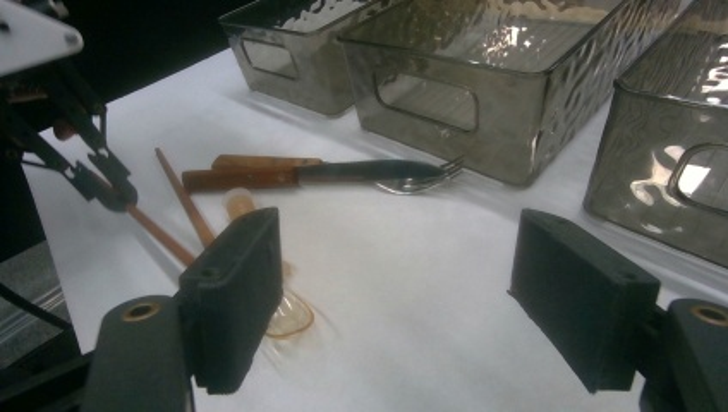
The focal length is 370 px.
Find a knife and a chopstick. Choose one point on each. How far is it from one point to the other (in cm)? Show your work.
Knife: at (370, 170), depth ≈ 25.8 cm
Chopstick: at (203, 229), depth ≈ 26.2 cm
Offset across the image ≈ 12.4 cm
Depth offset = 26.2 - 25.8 = 0.4 cm
Distance = √(offset across the image² + depth offset²) = √(12.4² + 0.4²) = 12.4 cm
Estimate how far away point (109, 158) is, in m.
0.26
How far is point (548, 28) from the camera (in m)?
0.39
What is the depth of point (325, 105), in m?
0.33
